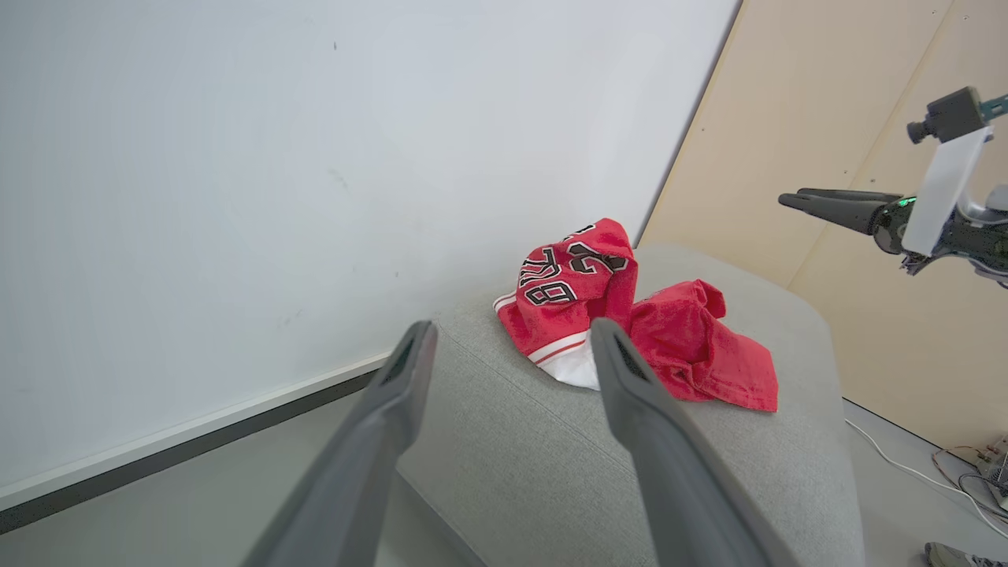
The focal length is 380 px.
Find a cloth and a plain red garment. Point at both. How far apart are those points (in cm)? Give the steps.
Cloth: at (576, 286), depth ≈ 42.1 cm
Plain red garment: at (712, 365), depth ≈ 39.0 cm
Offset in the image plane ≈ 15.8 cm
Depth offset = 42.1 − 39.0 = 3.1 cm
Total distance = √(offset in the image plane² + depth offset²) = √(15.8² + 3.1²) = 16.1 cm
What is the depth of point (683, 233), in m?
1.47
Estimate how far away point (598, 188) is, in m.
1.18
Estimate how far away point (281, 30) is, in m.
0.41
